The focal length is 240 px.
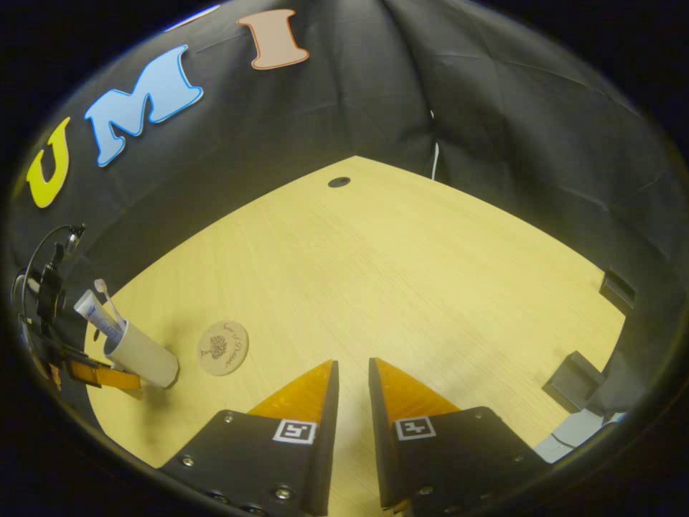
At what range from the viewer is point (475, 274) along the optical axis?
26.0 centimetres

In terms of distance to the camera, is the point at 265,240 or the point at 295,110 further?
the point at 295,110

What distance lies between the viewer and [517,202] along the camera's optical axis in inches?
17.62

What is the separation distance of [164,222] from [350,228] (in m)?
0.511

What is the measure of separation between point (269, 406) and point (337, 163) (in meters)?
0.705

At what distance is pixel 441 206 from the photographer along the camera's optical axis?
37.8cm

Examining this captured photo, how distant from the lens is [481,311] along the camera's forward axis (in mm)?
222

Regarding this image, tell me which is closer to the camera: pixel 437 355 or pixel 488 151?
pixel 437 355

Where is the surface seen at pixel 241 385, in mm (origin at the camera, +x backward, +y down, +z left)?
(-222, 174, 128)

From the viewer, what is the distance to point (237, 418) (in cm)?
6.2

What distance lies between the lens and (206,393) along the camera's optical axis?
0.705 ft

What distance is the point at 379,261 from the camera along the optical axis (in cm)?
32.0

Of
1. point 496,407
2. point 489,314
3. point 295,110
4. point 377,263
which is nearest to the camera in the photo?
point 496,407

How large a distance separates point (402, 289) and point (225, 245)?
38.9 centimetres

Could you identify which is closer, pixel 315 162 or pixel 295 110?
pixel 295 110

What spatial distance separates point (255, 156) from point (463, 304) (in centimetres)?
59.0

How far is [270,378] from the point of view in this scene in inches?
8.88

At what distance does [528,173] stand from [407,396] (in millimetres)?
568

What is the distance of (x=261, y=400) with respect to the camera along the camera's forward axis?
8.03 inches

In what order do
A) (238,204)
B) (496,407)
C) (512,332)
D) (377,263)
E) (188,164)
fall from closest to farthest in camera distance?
(496,407)
(512,332)
(377,263)
(188,164)
(238,204)

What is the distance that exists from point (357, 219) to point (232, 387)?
0.360m

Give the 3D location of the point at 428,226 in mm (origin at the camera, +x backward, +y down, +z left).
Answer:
(-347, -58, -134)

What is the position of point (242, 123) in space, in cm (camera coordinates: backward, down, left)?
(-43.7, -37.8, 25.5)
